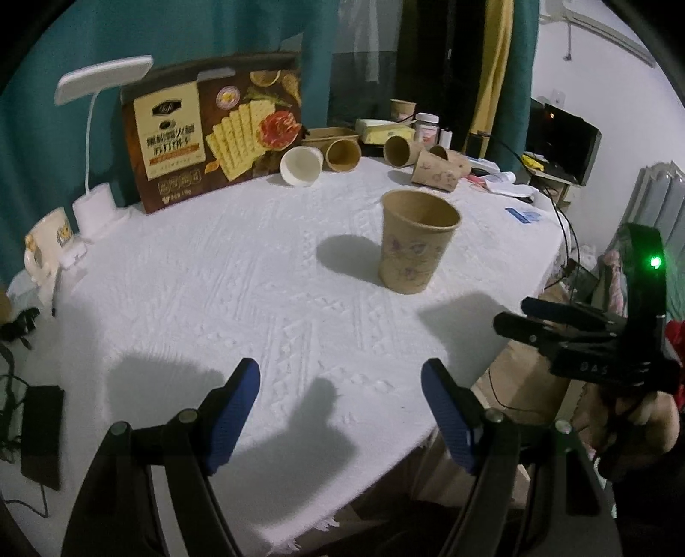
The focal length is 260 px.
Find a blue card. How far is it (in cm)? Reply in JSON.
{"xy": [522, 214], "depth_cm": 42.1}
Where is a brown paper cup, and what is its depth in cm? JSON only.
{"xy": [413, 241], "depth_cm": 20.4}
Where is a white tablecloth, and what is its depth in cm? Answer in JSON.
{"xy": [256, 274], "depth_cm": 26.5}
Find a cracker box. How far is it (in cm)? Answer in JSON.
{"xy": [210, 128], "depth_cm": 34.4}
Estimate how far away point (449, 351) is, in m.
0.211
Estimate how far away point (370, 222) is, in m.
0.349
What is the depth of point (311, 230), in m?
0.328
